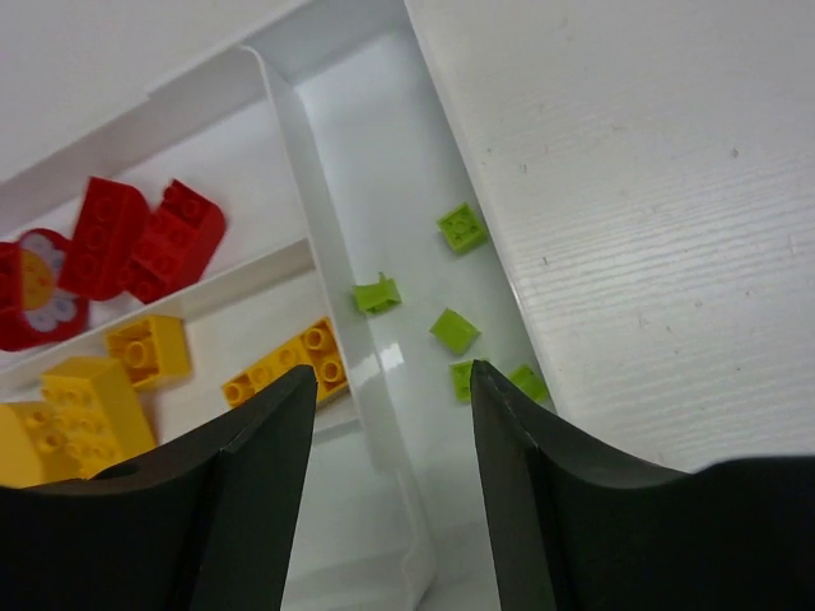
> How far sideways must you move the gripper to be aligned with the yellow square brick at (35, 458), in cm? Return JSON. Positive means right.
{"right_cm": -18}
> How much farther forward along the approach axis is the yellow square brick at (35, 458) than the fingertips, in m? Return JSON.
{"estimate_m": 0.02}
